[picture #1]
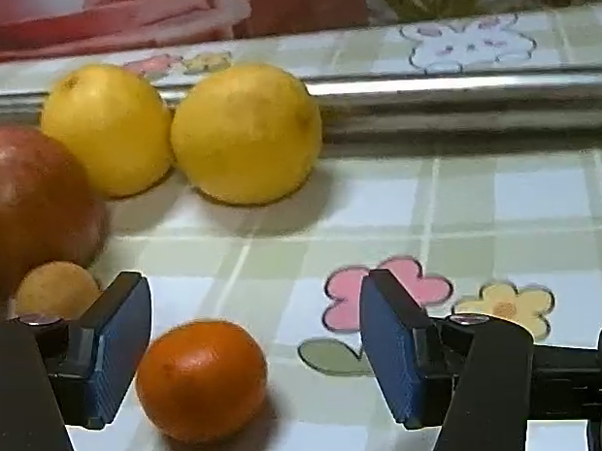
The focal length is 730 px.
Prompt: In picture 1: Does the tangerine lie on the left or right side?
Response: Left.

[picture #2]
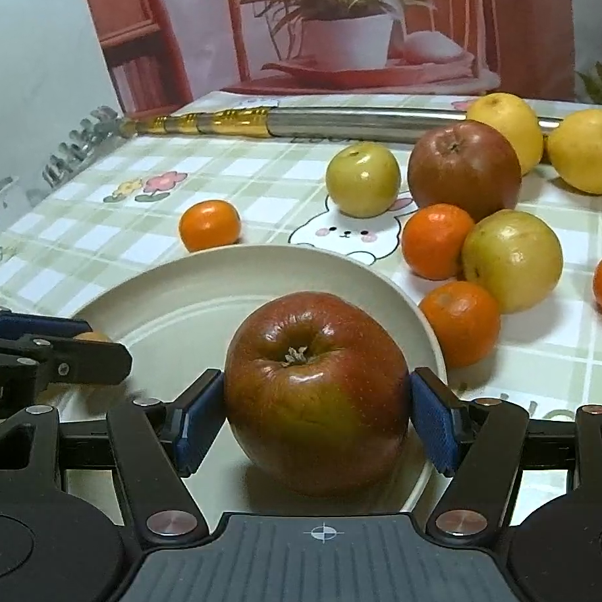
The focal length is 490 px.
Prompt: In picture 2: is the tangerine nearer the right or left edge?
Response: Right.

